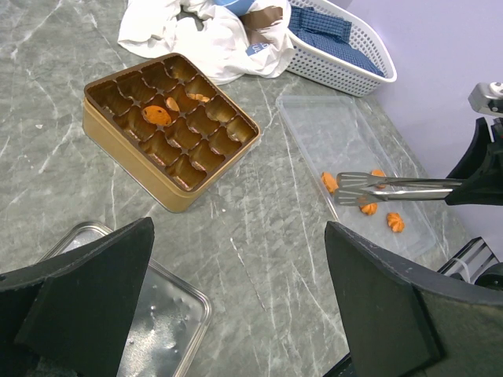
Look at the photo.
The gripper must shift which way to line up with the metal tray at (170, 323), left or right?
Left.

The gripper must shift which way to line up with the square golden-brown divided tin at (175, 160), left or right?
Left.

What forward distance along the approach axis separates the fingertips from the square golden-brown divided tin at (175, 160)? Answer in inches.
About 7.7in.

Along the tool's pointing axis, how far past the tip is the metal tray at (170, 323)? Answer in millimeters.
About 20mm.

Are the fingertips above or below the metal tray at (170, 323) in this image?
Above.

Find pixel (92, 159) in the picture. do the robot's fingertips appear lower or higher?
Lower.

